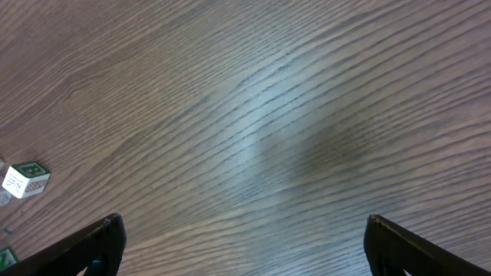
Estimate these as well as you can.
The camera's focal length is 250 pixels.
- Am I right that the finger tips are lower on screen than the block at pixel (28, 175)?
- yes
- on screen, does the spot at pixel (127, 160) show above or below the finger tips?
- above
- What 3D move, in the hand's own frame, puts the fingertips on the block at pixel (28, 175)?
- left: 25.8 cm, down: 9.3 cm and forward: 17.4 cm
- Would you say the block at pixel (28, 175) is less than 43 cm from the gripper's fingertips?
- yes
